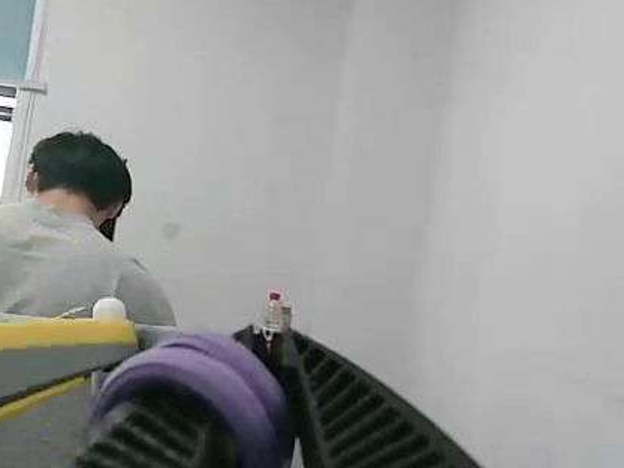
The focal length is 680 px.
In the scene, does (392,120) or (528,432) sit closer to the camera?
(528,432)

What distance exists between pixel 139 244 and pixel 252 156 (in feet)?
1.505

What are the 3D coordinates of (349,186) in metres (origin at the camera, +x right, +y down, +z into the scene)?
(0.111, -0.142, 2.002)

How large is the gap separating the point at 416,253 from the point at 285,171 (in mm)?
505

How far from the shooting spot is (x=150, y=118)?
2.159 meters

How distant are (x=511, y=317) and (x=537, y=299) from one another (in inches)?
3.97

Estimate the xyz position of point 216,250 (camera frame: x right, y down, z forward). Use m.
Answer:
(-0.307, 0.053, 2.161)

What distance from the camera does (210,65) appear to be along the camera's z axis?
2.162 meters

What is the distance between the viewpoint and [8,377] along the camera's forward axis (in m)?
0.185

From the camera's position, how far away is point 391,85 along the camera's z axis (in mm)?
2012

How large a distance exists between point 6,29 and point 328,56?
1.028 metres

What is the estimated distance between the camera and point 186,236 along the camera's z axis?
2.164 metres

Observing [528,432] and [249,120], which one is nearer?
[528,432]

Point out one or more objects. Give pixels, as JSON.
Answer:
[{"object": "purple ring", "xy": [202, 393]}]

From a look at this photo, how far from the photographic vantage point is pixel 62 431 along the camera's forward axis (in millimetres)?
822

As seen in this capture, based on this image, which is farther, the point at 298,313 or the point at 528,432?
the point at 298,313

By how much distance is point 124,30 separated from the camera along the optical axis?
85.10 inches

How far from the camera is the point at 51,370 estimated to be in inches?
7.74
